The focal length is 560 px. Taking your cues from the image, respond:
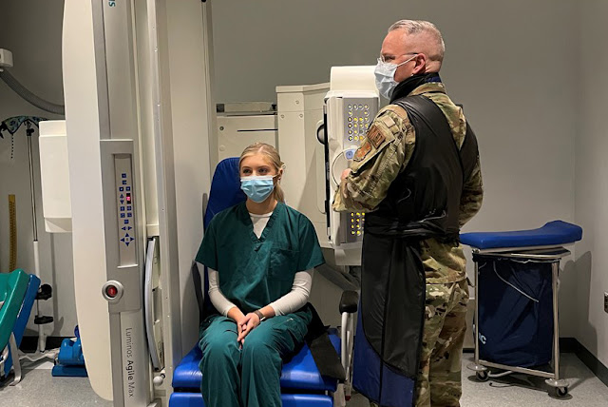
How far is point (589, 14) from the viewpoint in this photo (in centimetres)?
327

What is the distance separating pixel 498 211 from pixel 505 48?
1.02 m

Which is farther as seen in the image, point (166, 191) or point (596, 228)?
point (596, 228)

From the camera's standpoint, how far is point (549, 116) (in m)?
3.52

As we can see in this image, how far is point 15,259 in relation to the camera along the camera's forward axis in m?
3.88

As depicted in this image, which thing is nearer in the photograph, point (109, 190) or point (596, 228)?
point (109, 190)

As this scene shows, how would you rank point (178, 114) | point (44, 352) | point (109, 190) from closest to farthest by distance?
point (109, 190)
point (178, 114)
point (44, 352)

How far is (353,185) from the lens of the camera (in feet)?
6.04

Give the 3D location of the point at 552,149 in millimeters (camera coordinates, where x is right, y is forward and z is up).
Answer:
(1561, 3533, 337)

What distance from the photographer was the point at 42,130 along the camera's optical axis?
2432 millimetres

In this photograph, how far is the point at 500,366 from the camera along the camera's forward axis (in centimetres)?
310

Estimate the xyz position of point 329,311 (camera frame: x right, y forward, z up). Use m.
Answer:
(0.14, 3.23, -0.62)

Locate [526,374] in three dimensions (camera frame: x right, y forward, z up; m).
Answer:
(1.24, 3.14, -0.95)

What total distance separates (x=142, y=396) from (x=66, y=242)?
2154 mm

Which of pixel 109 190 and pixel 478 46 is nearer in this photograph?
pixel 109 190

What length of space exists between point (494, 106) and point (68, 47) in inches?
99.7

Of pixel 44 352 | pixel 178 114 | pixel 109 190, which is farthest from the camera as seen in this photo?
pixel 44 352

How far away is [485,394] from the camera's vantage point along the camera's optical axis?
9.99 feet

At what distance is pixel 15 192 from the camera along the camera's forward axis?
3898 millimetres

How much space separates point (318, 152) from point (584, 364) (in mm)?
2067

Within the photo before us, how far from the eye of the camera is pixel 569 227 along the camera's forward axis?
309 centimetres

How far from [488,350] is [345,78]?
1743 mm

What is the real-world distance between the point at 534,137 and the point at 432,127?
6.72 ft
